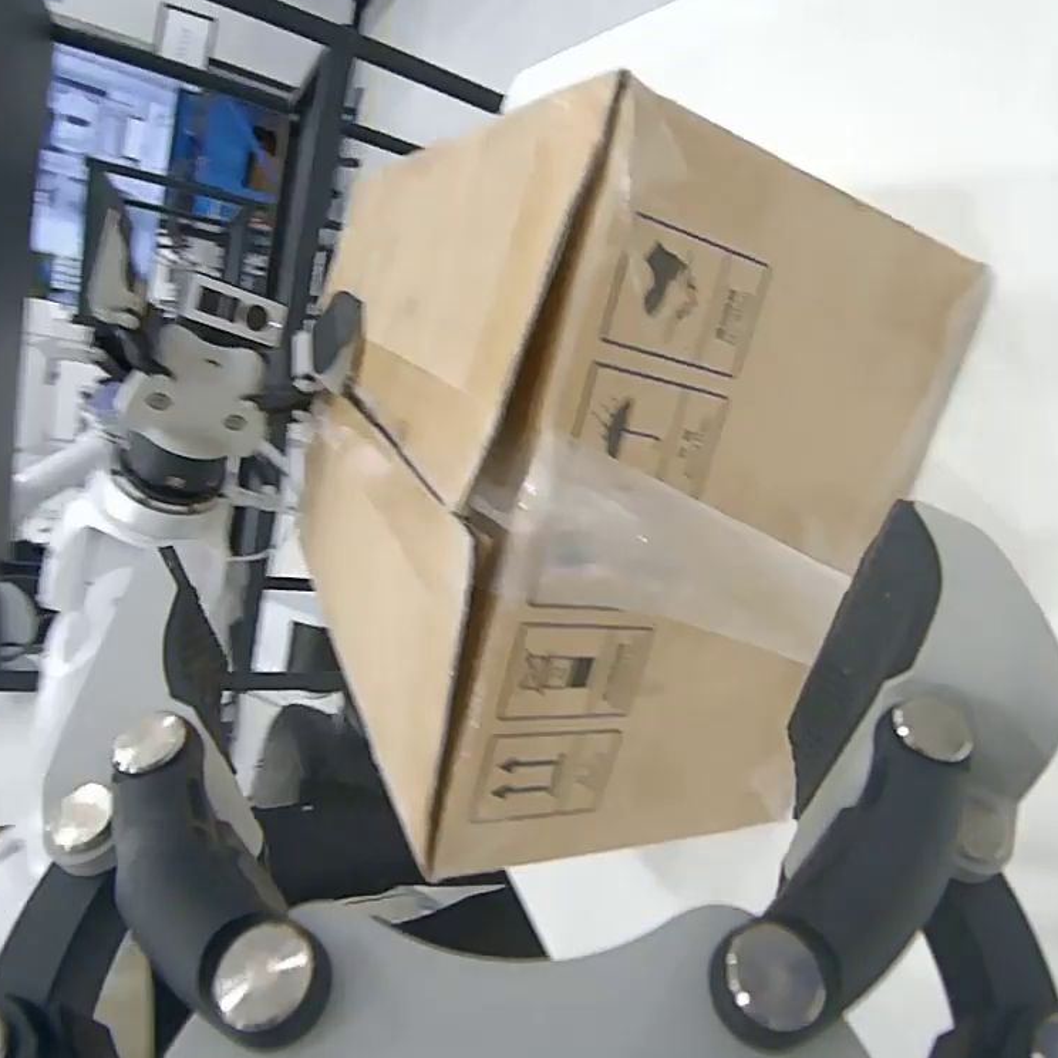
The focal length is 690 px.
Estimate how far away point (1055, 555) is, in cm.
20.7
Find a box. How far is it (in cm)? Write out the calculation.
Location: (652, 386)
Endpoints: (430, 872), (715, 126)
Span in the image = sqrt((715 - 430)^2 + (872 - 126)^2) = 799 px
Actual span: about 23.1 cm
Distance from the camera = focal length * actual span / span in the image = 690 * 23.1 / 799 = 19.9 cm
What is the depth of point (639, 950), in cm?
6.0
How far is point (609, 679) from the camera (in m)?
0.219
